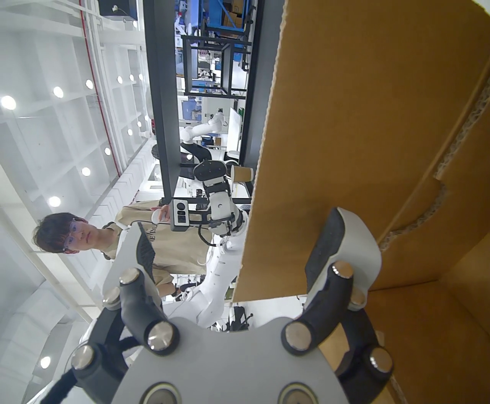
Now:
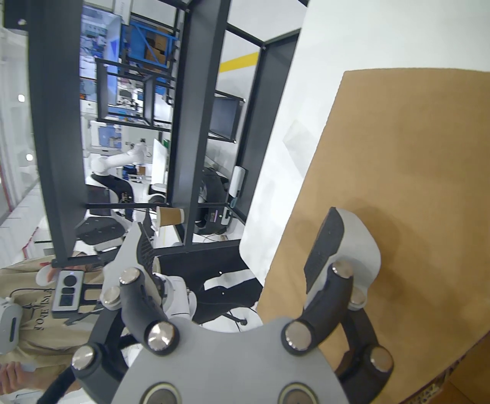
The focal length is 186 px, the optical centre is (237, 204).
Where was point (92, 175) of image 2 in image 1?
[181, 143]
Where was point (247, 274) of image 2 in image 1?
hidden
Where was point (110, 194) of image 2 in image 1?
[194, 160]
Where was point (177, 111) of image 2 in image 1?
[252, 77]
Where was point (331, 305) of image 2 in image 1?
on the gripper
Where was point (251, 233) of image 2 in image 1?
hidden
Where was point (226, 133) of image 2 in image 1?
hidden
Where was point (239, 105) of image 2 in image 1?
hidden
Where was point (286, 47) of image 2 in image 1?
out of view
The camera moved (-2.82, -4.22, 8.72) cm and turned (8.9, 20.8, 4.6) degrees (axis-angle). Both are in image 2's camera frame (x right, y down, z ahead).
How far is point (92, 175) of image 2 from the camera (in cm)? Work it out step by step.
Same point in image 1: (181, 143)
Lens distortion: small
With the camera's turn undone = (181, 143) rotated by (-8.9, -20.8, -4.6) degrees = (94, 173)
Shift in x = 94 - 92 = 2 px, too small to triangulate
Depth by eye ≈ 148.9 cm
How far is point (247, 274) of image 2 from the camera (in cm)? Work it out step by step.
Same point in image 1: hidden, so can't triangulate
Depth by eye ≈ 145.3 cm
